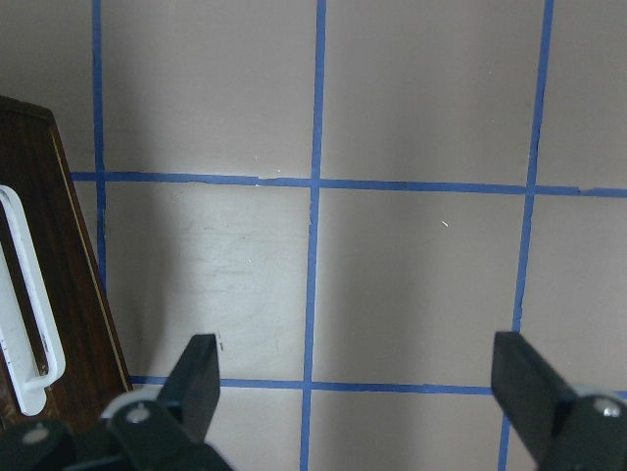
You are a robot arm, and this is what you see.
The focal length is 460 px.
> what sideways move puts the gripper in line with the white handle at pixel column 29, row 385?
Compared with the fingertips, the white handle at pixel column 29, row 385 sits off to the side by 0.242 meters left.
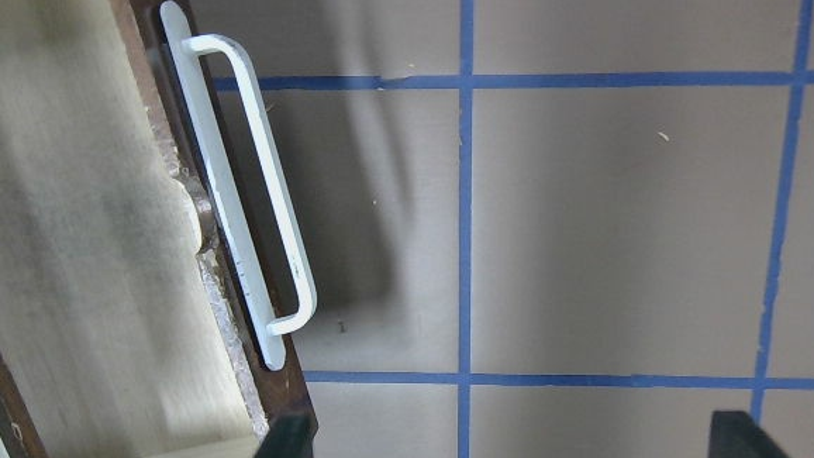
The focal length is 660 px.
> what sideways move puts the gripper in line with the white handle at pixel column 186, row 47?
Compared with the fingertips, the white handle at pixel column 186, row 47 sits off to the side by 0.158 meters left.
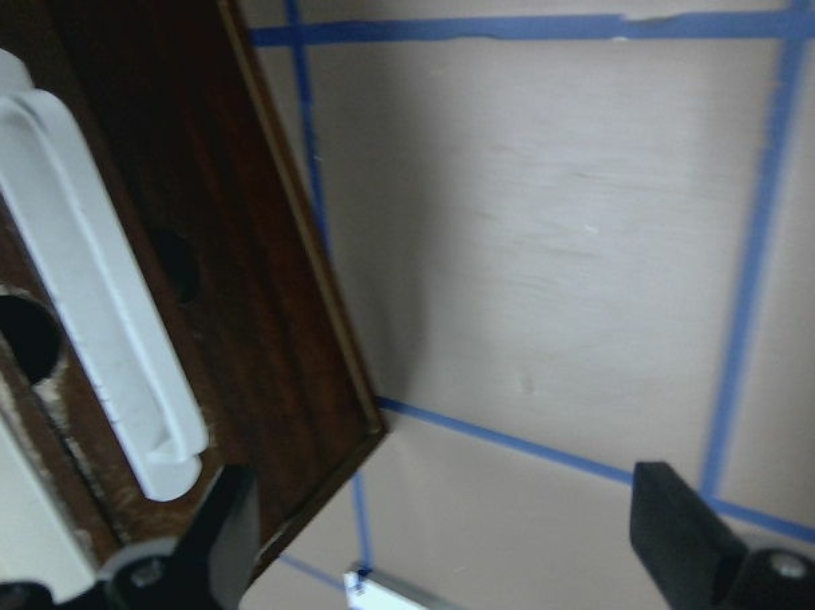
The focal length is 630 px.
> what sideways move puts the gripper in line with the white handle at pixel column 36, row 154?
Compared with the fingertips, the white handle at pixel column 36, row 154 sits off to the side by 0.151 meters left.
